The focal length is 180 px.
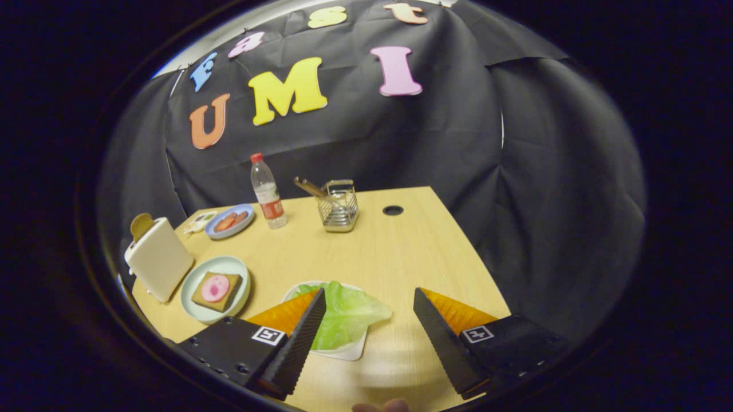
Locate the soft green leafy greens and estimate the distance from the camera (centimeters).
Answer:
[346,313], 18.9 centimeters

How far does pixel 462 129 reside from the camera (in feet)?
2.022

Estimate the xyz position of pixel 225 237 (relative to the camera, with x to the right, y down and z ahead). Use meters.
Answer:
(-0.470, 0.105, 0.446)

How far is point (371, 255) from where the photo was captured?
34.4cm

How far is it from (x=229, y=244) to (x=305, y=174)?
46.2 centimetres

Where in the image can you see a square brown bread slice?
[217,290]

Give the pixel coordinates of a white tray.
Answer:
[350, 352]

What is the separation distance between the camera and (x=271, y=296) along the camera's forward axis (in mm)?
253

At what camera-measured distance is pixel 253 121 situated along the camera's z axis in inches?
24.38

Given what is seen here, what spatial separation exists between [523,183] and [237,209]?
42.93 inches

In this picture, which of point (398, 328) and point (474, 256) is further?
point (474, 256)

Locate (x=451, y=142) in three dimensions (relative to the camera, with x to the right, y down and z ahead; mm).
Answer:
(324, -309, 658)

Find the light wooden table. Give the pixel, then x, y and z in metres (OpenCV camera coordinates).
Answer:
[401, 252], at (0.056, 0.095, 0.343)

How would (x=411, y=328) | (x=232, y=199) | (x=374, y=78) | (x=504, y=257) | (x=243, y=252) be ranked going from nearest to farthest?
1. (x=411, y=328)
2. (x=243, y=252)
3. (x=374, y=78)
4. (x=504, y=257)
5. (x=232, y=199)

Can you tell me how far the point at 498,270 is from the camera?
673mm

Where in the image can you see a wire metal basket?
(339,207)

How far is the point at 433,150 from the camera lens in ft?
2.257

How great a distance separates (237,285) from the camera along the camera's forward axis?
244 millimetres

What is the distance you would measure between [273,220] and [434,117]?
0.709 meters

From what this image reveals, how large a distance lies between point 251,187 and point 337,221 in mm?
632

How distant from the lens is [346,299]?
207mm

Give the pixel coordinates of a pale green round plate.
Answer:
(197, 277)

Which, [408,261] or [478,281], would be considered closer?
[478,281]
